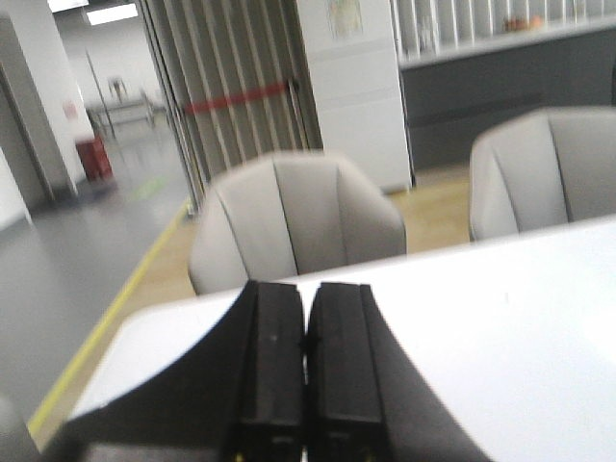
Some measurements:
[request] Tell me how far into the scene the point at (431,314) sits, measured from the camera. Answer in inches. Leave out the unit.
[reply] 27.3
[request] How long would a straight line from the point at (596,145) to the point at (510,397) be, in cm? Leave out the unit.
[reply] 71.9
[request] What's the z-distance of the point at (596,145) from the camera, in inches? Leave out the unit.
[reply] 40.0
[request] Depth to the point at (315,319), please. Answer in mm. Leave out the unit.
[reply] 103
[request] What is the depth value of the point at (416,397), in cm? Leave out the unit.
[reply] 7.7
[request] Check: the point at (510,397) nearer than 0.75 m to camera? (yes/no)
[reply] Yes.
